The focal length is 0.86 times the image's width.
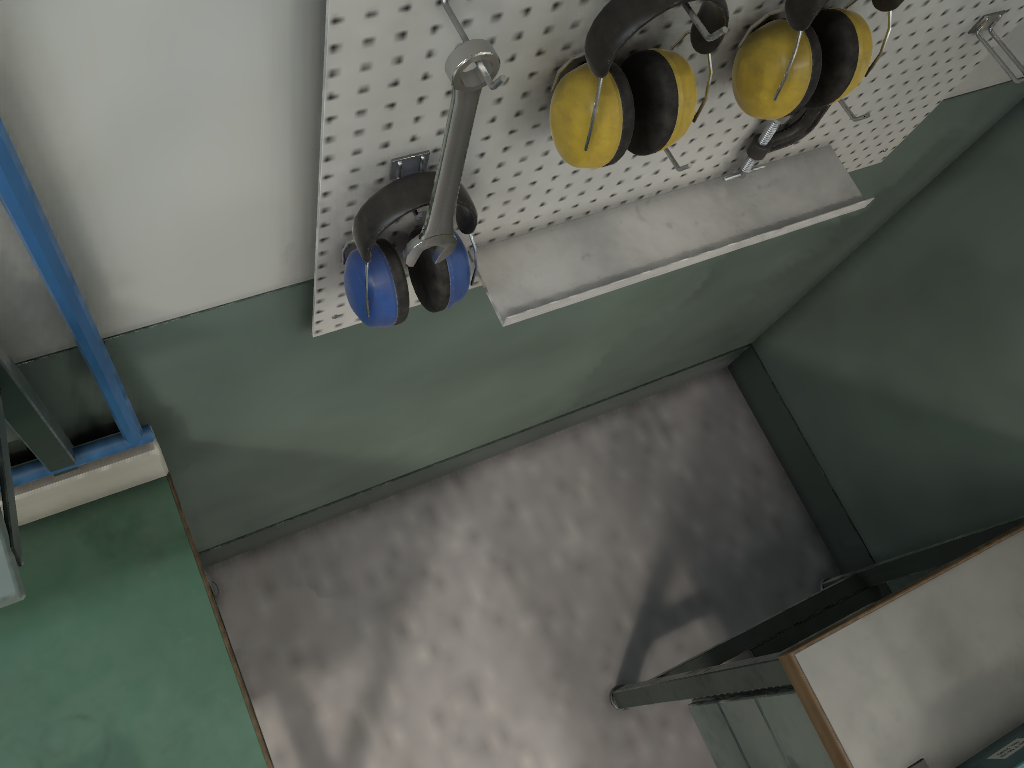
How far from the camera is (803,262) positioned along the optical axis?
1.77 metres

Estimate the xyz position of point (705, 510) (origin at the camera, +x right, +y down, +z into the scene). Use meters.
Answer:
(0.485, 0.317, 2.225)

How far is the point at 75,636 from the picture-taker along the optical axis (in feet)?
3.42

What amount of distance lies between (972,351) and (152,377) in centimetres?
144.3

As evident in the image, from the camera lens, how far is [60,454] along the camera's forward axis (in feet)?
3.15

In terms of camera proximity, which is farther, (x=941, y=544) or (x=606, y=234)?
(x=941, y=544)

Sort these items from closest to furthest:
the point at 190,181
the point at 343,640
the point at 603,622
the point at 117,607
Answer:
the point at 190,181, the point at 117,607, the point at 343,640, the point at 603,622

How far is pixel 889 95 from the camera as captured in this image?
3.688 ft

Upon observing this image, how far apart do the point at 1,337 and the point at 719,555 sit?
1755 millimetres

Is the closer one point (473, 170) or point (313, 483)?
point (473, 170)

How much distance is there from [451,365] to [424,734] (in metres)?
0.91

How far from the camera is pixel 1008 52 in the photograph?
41.04 inches

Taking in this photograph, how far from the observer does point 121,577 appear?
1.08m

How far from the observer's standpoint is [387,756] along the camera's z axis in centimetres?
184.9

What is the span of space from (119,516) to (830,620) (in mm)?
1549

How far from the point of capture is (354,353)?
1189 millimetres

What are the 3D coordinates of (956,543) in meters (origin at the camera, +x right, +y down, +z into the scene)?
(0.882, 0.316, 1.761)

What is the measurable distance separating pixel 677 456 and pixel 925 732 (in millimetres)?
1086

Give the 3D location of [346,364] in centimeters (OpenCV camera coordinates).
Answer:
(-22.6, -2.7, 121.2)

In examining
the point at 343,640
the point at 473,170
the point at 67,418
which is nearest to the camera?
the point at 473,170

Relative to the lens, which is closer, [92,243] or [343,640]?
[92,243]

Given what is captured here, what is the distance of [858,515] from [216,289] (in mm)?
1714

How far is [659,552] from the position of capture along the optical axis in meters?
2.15
